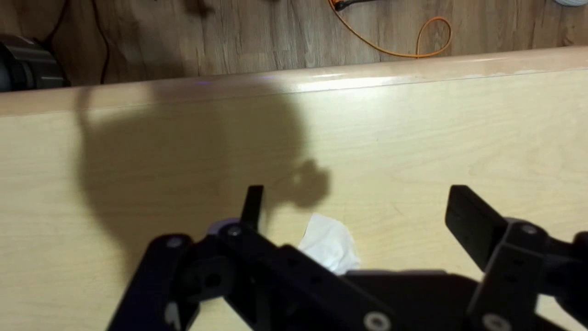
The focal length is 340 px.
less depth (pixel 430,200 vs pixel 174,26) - Pixel 430,200.
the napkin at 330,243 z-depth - 424 millimeters.
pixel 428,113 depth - 399 millimeters.
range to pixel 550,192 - 428 millimeters.
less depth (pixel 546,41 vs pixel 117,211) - Pixel 117,211.
